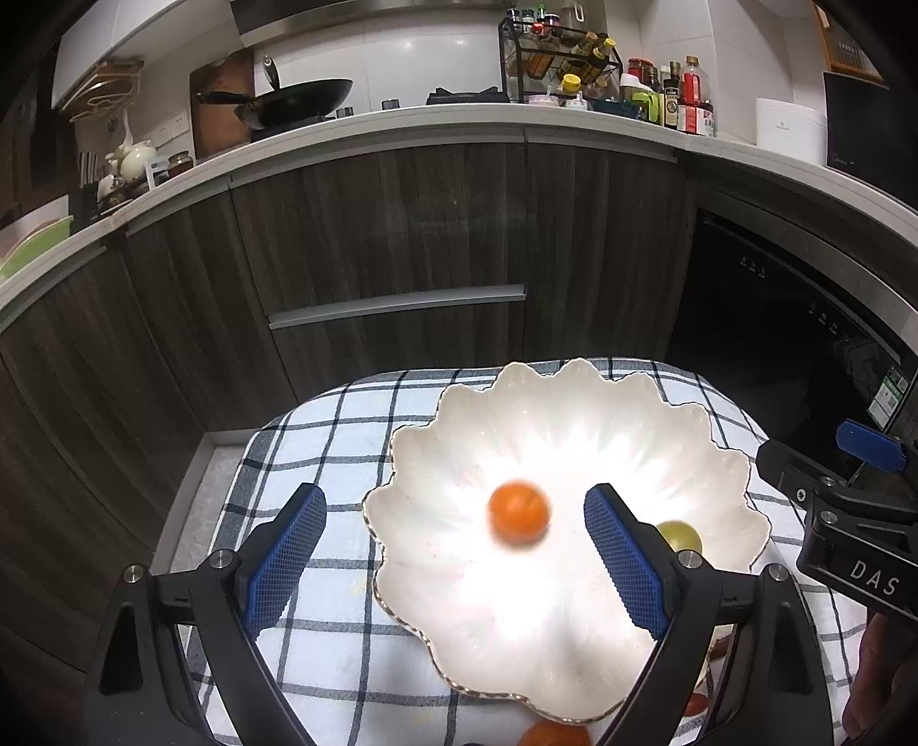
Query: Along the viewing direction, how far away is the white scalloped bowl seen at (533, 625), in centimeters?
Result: 19.4
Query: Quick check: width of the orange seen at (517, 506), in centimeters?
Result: 4.3
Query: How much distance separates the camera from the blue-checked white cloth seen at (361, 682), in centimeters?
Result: 16.8
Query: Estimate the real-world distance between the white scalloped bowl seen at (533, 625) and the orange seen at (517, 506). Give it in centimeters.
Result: 8.6
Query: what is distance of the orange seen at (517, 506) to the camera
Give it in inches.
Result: 9.1
